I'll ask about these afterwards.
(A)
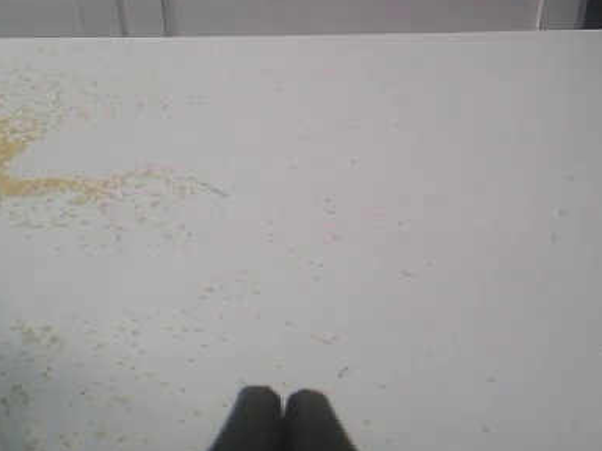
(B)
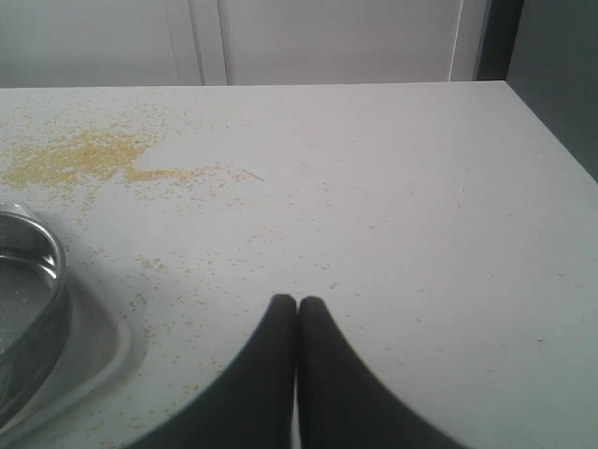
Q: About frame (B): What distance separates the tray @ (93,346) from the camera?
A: About 0.316 m from the camera.
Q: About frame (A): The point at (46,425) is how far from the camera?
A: Roughly 0.333 m from the viewpoint.
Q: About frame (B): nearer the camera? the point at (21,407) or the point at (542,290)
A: It's the point at (21,407).
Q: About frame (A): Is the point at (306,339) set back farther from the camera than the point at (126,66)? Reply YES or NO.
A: NO.
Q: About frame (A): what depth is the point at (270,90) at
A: About 0.605 m from the camera.
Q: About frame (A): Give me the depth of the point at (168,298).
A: About 0.401 m.
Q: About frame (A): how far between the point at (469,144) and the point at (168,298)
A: About 0.238 m.
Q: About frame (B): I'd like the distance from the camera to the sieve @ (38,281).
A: Approximately 0.360 m.
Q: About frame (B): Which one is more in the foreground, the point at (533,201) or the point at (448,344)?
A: Closer: the point at (448,344)
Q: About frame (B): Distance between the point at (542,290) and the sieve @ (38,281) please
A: About 0.381 m apart.
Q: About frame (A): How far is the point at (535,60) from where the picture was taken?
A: The depth is 0.632 m.
